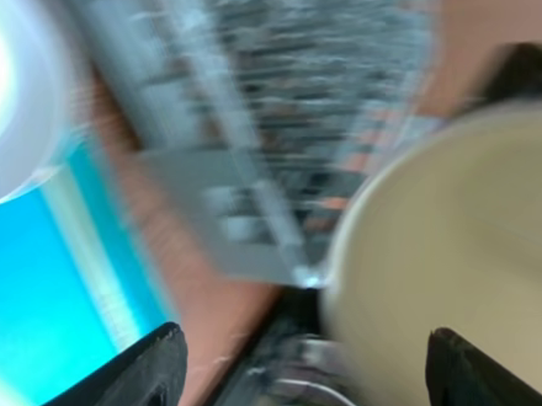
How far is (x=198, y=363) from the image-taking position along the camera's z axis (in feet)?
1.278

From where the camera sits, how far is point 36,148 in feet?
0.708

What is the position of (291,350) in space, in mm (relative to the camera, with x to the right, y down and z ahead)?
(25, 174, 473)

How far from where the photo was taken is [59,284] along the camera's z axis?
0.271 meters

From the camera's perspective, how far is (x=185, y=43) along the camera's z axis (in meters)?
0.221

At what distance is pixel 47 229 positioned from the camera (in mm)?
262

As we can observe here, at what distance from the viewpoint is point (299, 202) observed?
15.79 inches

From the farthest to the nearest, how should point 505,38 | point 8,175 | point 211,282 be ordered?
1. point 505,38
2. point 211,282
3. point 8,175

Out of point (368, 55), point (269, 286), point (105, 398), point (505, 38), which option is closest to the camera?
point (105, 398)

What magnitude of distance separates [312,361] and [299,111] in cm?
29.2

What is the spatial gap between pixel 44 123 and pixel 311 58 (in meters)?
0.304

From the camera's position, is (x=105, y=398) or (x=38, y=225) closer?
(x=105, y=398)

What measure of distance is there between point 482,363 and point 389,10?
0.591 m

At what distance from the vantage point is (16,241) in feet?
0.813

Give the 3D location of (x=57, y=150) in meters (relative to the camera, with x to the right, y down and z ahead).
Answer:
(-0.110, -0.027, 0.217)

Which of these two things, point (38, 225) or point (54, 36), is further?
point (38, 225)

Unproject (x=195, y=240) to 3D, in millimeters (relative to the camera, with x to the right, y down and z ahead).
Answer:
(-67, 34, 367)

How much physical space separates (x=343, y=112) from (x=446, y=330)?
41.1 cm

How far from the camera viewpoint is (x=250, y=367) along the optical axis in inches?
16.84

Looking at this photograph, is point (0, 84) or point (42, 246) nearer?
point (0, 84)

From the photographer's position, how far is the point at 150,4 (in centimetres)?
21.7

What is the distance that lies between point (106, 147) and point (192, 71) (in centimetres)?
10.1

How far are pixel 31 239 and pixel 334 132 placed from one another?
314 millimetres
